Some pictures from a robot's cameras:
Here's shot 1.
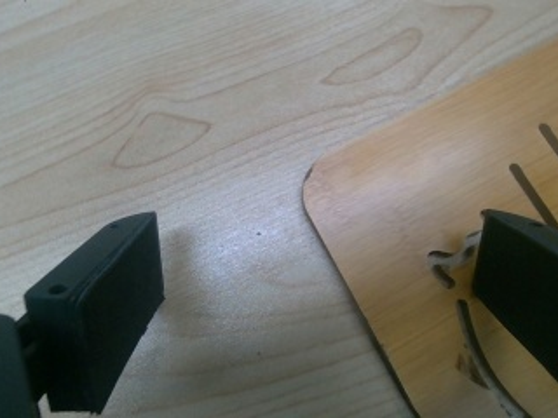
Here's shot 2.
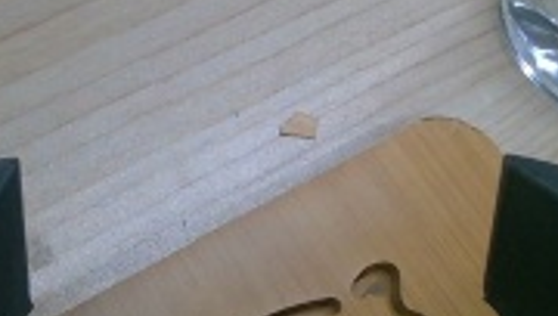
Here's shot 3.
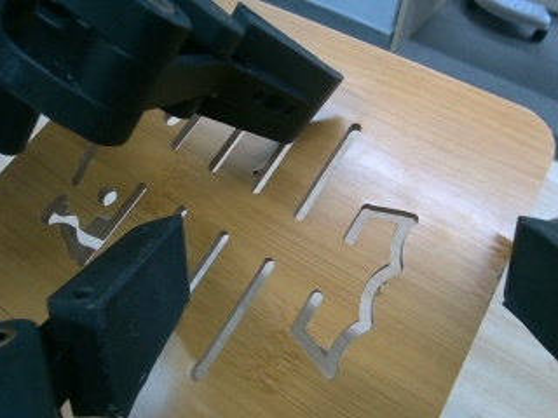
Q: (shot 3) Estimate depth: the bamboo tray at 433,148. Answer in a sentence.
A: Looking through the camera, the bamboo tray at 433,148 is about 9.4 cm away.
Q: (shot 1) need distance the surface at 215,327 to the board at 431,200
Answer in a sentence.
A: The distance of the surface at 215,327 from the board at 431,200 is about 7.0 cm.
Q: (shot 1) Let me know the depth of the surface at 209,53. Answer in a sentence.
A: Seen from the camera, the surface at 209,53 lies at a depth of 11.9 cm.
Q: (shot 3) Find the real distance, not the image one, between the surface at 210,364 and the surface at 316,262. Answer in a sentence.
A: The surface at 210,364 and the surface at 316,262 are 3.4 cm apart.
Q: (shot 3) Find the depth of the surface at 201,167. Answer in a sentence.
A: The distance between the lens and the surface at 201,167 is 10.5 cm.
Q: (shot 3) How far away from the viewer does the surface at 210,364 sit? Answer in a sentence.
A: The surface at 210,364 sits 8.8 cm from the camera.
